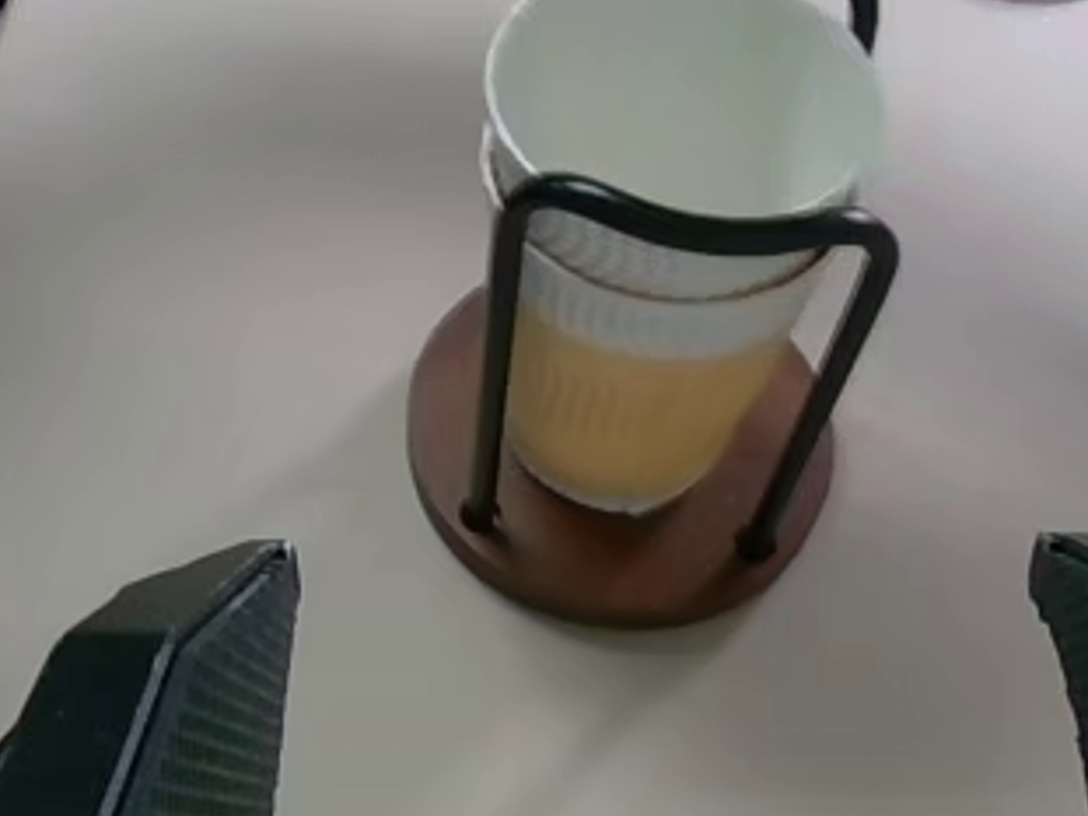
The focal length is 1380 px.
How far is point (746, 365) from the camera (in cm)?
26.5
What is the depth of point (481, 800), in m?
0.294
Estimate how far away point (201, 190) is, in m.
0.380
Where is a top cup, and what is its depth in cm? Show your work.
Pixel: (690, 89)
Edges: (488, 56), (869, 56)
Apparent span = 869 - 488 = 381 px
Real span ≈ 7.0 cm
Depth = focal length * real span / apparent span = 1380 * 7.0 / 381 = 25.4 cm
